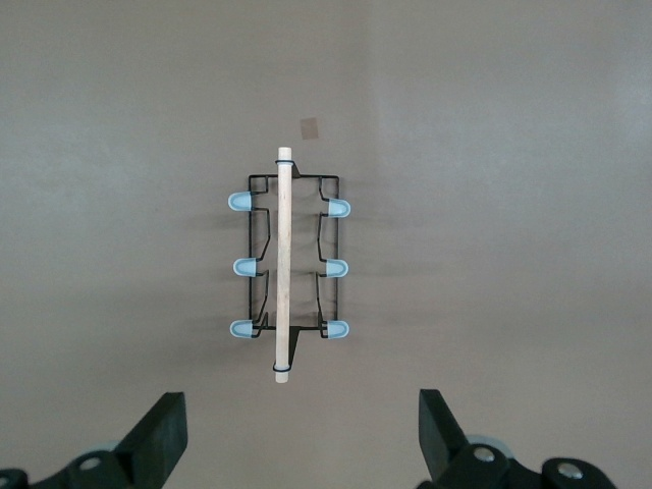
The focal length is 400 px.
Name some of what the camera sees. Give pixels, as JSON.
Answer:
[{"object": "holder", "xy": [252, 201]}]

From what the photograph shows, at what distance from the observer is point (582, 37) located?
1.853 feet

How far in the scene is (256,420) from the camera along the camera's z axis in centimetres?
60.8

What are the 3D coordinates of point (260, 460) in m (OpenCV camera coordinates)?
(-0.108, 0.332, 0.614)

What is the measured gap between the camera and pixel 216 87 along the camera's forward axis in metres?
0.562

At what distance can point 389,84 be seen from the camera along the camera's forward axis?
0.567 m

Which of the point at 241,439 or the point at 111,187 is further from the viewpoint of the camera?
the point at 241,439

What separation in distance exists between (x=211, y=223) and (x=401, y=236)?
0.925ft

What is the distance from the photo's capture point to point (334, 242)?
58.6 centimetres

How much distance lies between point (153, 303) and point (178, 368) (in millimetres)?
107

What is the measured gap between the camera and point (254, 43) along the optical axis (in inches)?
21.96

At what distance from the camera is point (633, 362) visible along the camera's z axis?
0.610 m

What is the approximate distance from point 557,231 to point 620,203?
0.103 meters

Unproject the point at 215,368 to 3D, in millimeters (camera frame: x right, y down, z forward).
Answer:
(-173, 182, 599)

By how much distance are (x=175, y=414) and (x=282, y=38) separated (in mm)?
549

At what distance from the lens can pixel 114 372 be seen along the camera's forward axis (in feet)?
1.959

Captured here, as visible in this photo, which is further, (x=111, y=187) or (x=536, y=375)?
(x=536, y=375)
